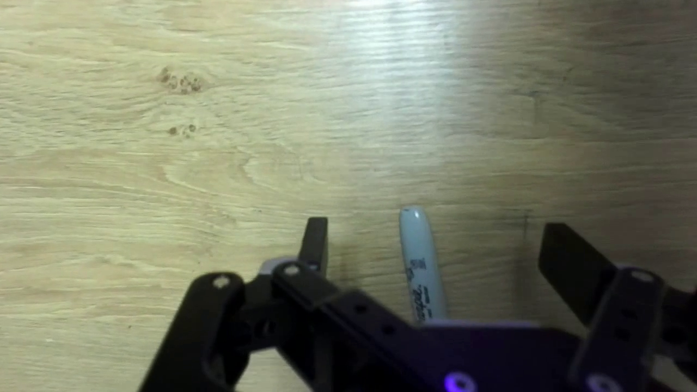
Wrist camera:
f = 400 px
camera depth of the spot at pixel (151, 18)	0.219 m
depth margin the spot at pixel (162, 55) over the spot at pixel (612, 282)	0.110 m
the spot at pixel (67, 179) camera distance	0.240 m
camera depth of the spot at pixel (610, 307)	0.094 m
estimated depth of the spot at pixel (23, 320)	0.260 m
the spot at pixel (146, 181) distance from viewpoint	0.234 m
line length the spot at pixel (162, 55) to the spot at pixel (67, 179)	0.097 m
